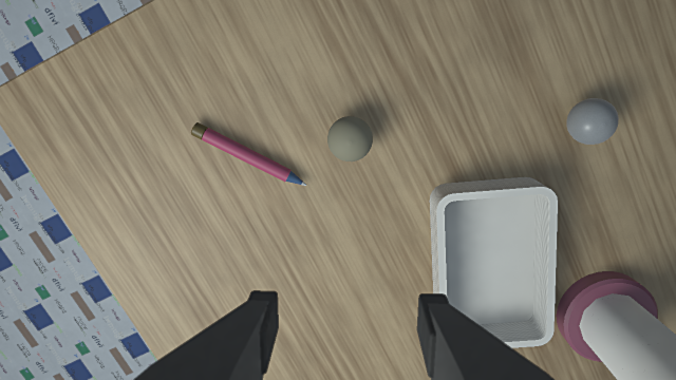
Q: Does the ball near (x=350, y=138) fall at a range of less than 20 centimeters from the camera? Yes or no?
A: no
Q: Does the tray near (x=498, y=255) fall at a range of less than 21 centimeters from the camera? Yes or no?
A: no
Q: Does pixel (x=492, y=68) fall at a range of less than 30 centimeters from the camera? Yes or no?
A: no
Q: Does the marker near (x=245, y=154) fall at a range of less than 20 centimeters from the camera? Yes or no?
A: no
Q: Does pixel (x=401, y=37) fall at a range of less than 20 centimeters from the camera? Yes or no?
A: no
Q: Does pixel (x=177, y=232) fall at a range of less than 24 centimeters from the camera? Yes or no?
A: no
